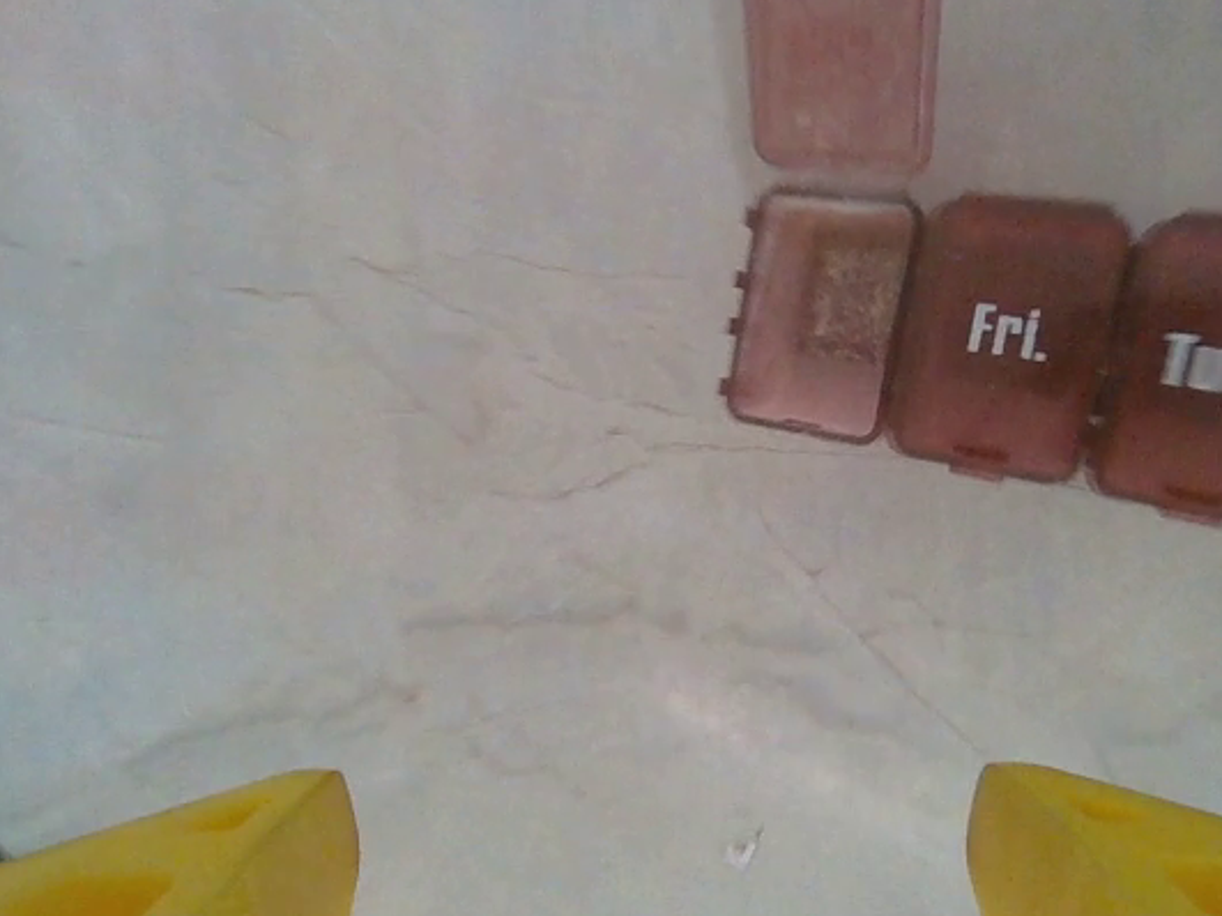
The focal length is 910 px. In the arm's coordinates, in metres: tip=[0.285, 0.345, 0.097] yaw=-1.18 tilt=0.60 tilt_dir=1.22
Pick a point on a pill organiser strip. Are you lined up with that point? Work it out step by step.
Pill organiser strip: pixel (1018, 339)
Going straight down, the gripper lands at: (856, 635)
Offset right in the picture ≈ 0.029 m
Offset up in the picture ≈ 0.052 m
Picture right, in the arm's axes = (cos(yaw), sin(yaw)) = (cos(-1.18), sin(-1.18)) = (0.381, -0.925)
Picture up, in the arm's axes = (-sin(yaw), cos(yaw)) = (0.925, 0.381)
Move = offset right × picture right + offset up × picture up = 0.029 × (0.381, -0.925) + 0.052 × (0.925, 0.381) = (0.059, -0.007) m
Target = tip + move = (0.285, 0.345) + (0.059, -0.007) = (0.344, 0.338) m
Length of the move = √(0.059² + (-0.007)²) = 0.059 m
Lined up (within 0.02 m)? 0.059 ≥ 0.02, so no
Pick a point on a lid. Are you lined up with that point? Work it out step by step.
Lid: pixel (843, 37)
Going straight down, the gripper lands at: (856, 635)
Offset right in the picture ≈ 0.007 m
Offset up in the picture ≈ 0.093 m
Picture right, in the arm's axes = (cos(yaw), sin(yaw)) = (cos(-1.18), sin(-1.18)) = (0.381, -0.925)
Picture up, in the arm's axes = (-sin(yaw), cos(yaw)) = (0.925, 0.381)
Move = offset right × picture right + offset up × picture up = 0.007 × (0.381, -0.925) + 0.093 × (0.925, 0.381) = (0.089, 0.029) m
Target = tip + move = (0.285, 0.345) + (0.089, 0.029) = (0.374, 0.374) m
Length of the move = √(0.089² + 0.029²) = 0.094 m
Lined up (within 0.02 m)? 0.094 ≥ 0.02, so no
